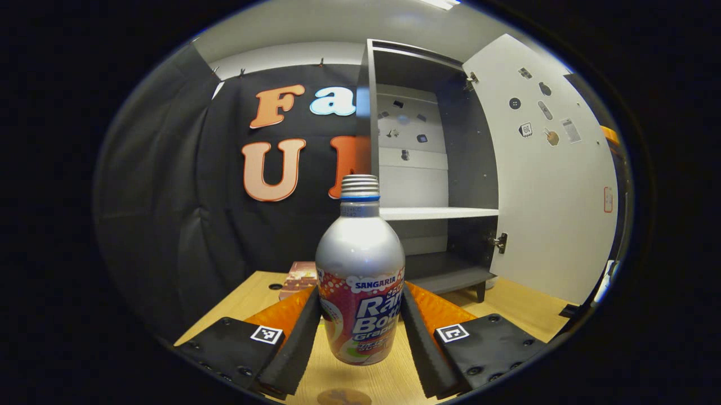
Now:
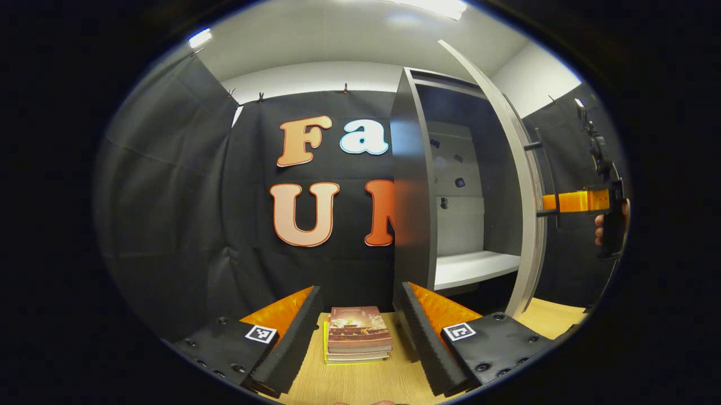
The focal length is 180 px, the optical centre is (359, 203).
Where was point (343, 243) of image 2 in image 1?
[308, 197]
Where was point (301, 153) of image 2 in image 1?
[273, 116]
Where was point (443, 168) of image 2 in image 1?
[404, 125]
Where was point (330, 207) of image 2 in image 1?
[296, 161]
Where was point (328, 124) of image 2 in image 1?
[300, 91]
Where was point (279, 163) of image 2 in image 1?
[252, 125]
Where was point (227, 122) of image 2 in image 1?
[208, 95]
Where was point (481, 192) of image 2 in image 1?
[444, 149]
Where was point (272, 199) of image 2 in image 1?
[243, 158]
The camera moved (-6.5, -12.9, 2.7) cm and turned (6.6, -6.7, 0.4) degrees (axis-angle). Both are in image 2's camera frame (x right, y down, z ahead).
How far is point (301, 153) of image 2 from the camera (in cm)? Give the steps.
In image 1: (273, 116)
Lens distortion: too large to triangulate
Depth ≈ 76.3 cm
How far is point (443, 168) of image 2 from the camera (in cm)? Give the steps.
In image 1: (404, 125)
Lens distortion: too large to triangulate
Depth ≈ 60.5 cm
